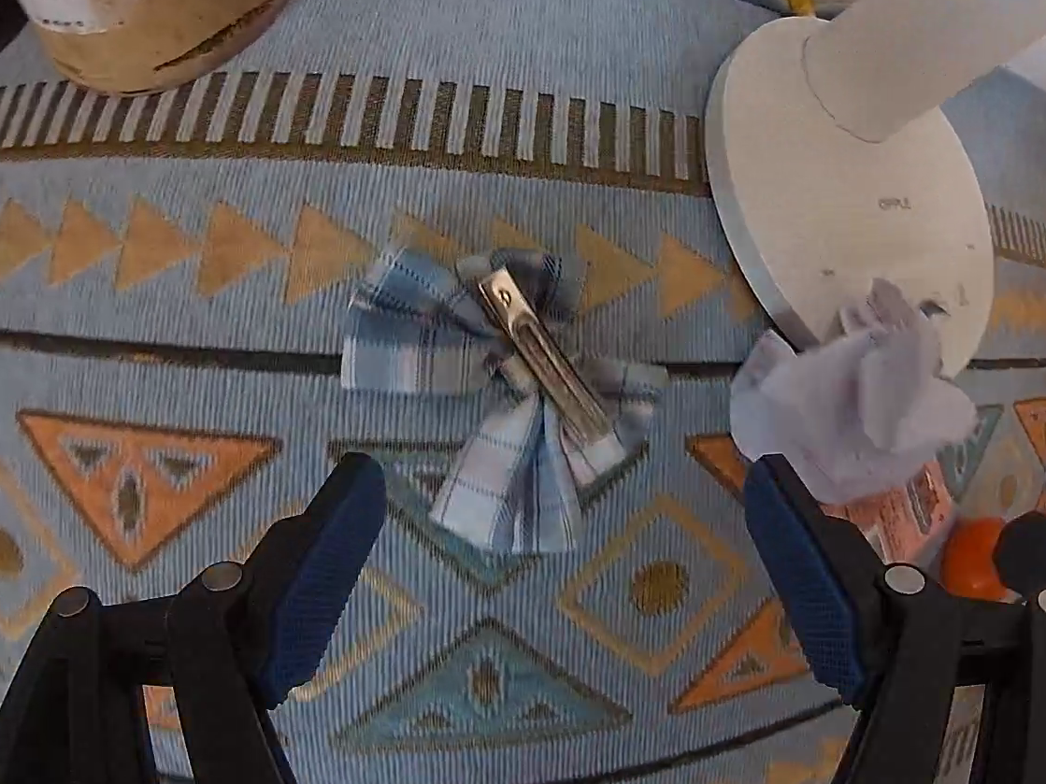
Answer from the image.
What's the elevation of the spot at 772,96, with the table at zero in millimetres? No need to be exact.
16
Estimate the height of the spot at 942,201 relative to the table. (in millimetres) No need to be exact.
16
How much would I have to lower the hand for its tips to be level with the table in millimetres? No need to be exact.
19
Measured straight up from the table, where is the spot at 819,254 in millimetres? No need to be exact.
16
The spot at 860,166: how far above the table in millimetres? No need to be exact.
16
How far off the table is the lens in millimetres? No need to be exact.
148
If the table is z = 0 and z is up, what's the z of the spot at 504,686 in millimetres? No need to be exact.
0
